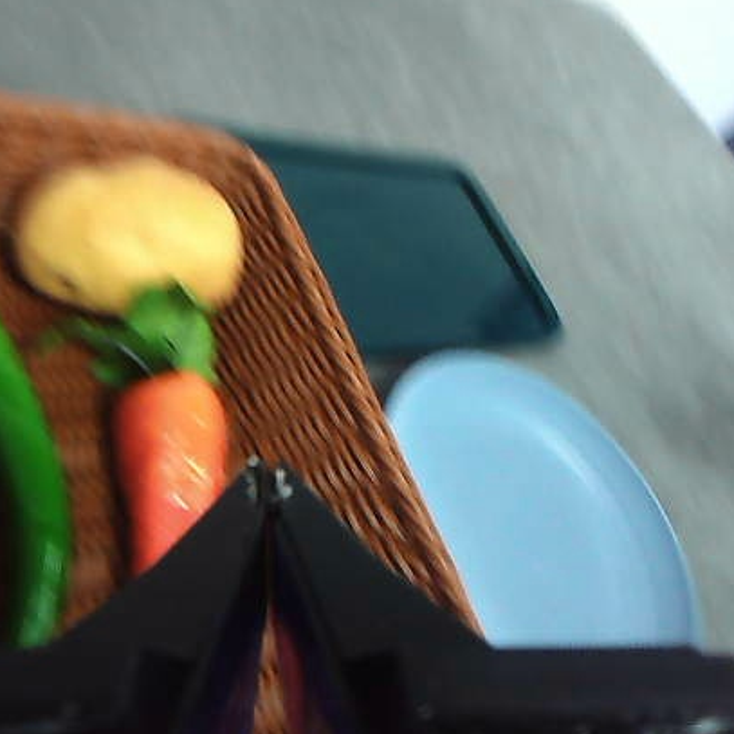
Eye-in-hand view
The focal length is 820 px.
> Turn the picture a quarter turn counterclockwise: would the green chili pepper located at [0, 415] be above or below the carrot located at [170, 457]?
Below.
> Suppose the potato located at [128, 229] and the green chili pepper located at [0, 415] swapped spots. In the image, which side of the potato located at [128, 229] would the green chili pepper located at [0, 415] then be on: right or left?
Right.
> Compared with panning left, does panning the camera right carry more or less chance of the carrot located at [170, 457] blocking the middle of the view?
Less.
